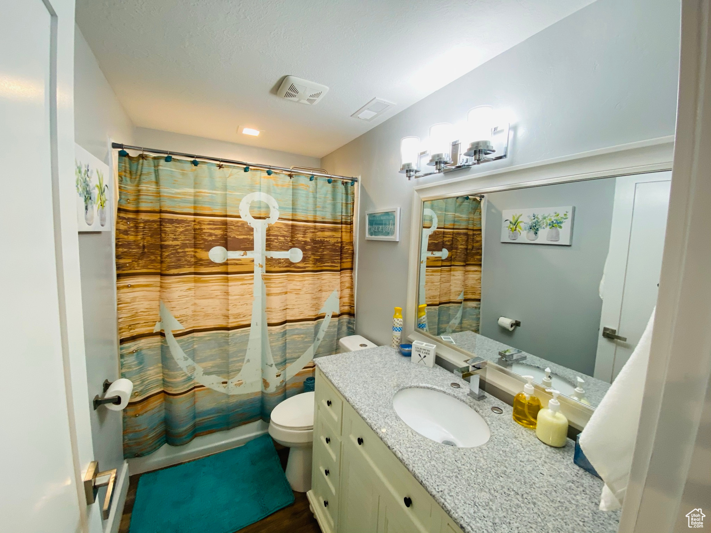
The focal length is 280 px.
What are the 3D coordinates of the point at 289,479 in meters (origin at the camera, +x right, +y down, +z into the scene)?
(-0.42, 1.35, 1.78)

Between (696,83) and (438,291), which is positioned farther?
(438,291)

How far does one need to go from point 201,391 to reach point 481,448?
1833 millimetres

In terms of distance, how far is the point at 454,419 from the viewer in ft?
3.93

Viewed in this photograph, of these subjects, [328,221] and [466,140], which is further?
[328,221]

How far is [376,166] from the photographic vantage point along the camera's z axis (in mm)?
2025

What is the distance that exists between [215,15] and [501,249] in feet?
4.79

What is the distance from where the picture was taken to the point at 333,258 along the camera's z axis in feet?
7.45

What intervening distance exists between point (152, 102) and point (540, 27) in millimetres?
2034

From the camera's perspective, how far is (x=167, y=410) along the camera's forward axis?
1.87 meters

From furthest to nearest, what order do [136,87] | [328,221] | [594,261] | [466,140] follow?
[328,221] > [136,87] > [466,140] > [594,261]

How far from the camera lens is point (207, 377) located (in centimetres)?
196

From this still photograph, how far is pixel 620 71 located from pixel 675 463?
3.59 ft

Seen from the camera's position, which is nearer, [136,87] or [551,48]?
[551,48]

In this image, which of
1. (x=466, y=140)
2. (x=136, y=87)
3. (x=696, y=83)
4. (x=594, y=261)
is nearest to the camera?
(x=696, y=83)

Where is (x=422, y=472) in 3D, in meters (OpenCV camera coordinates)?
(0.20, 0.61, 0.82)

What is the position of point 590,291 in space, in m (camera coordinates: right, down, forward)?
(0.80, 0.09, 0.96)

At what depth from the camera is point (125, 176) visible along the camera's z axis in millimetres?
1639

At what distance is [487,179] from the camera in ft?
4.12

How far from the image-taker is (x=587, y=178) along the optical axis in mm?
941

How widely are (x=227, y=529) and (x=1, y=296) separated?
1.80 m

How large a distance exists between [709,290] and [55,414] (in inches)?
36.1

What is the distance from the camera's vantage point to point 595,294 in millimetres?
946
